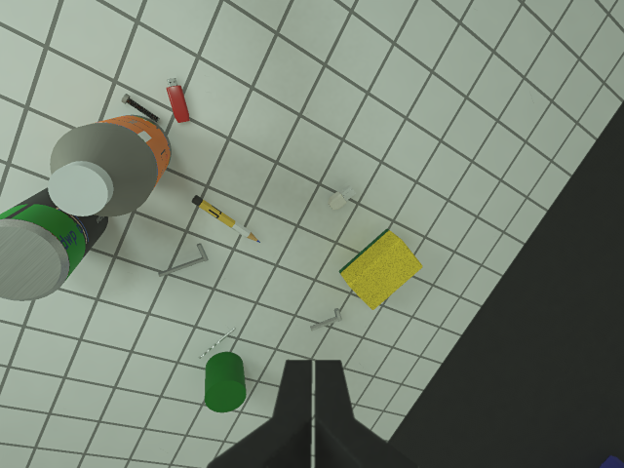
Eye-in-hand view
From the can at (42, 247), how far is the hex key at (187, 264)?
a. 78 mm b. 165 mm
b. 165 mm
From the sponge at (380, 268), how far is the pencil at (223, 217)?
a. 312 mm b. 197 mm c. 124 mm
b. 197 mm
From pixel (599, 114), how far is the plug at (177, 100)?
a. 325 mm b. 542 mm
b. 542 mm
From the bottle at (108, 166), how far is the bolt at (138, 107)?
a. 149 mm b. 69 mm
a. 149 mm
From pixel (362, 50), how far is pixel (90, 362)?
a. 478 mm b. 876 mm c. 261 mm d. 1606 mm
a. 478 mm
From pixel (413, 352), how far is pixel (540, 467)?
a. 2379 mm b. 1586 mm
a. 2379 mm
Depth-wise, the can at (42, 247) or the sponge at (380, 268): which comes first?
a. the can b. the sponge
a. the can
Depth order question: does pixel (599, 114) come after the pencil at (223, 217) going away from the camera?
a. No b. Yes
b. Yes
